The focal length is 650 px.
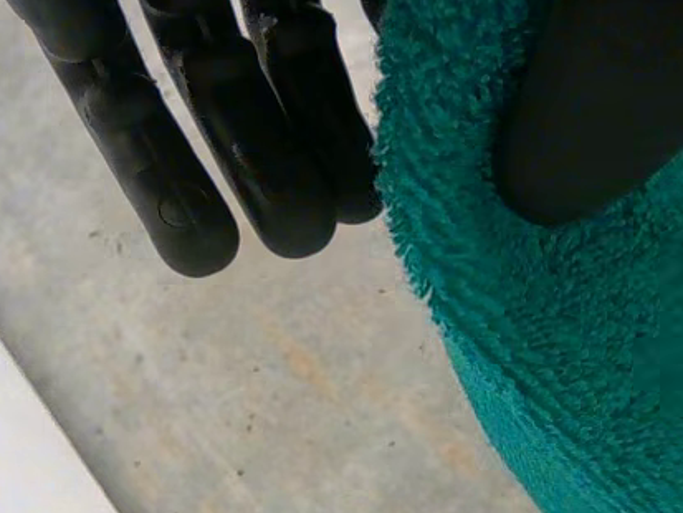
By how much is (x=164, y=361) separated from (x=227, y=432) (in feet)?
0.314

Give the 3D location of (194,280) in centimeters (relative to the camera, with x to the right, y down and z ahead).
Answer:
(-14.3, 2.4, 64.1)

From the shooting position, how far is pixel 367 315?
1.898 ft

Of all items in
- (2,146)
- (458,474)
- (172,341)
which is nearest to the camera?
(458,474)

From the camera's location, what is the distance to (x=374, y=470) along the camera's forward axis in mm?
546

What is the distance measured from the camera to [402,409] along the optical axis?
1.805 ft

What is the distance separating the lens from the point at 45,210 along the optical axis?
71.3 cm

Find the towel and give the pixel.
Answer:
[665,406]

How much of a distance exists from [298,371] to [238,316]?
0.080 meters

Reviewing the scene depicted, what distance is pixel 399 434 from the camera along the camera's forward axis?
54.6 cm

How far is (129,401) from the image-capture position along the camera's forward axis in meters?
0.632

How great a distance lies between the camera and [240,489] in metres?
0.579

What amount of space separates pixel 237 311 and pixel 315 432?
0.136m

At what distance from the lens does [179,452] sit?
23.80 inches

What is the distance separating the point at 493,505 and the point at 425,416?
88 millimetres

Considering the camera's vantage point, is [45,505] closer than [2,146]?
Yes

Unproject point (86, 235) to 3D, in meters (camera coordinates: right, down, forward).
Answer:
(-0.266, -0.022, 0.690)
